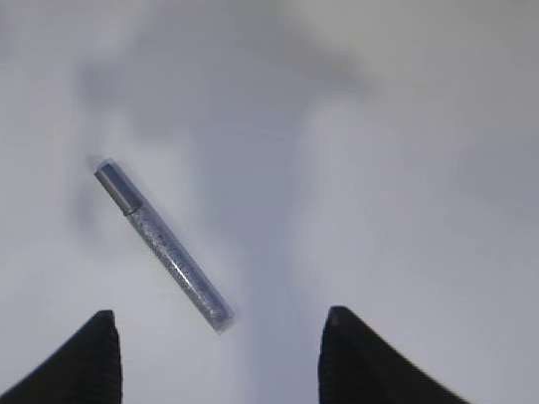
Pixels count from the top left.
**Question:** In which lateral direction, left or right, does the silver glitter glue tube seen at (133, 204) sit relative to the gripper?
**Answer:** left

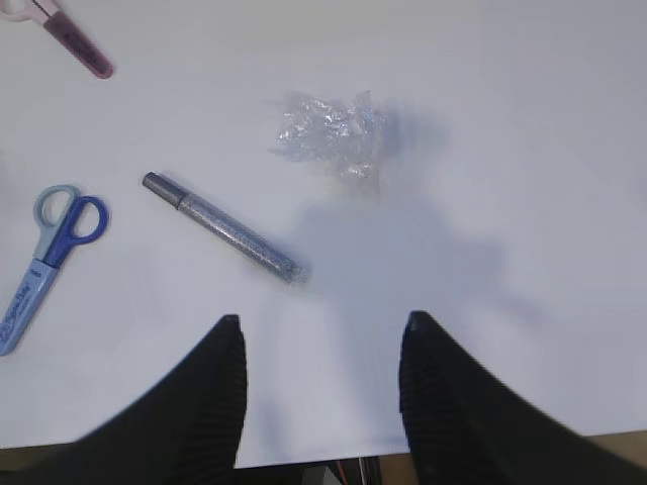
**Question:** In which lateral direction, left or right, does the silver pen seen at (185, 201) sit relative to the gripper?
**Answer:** left

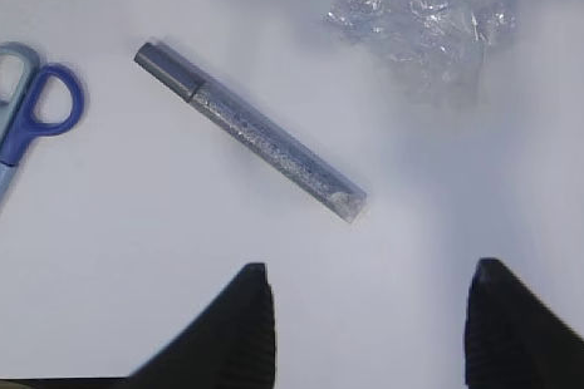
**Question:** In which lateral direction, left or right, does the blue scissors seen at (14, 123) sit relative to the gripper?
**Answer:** left

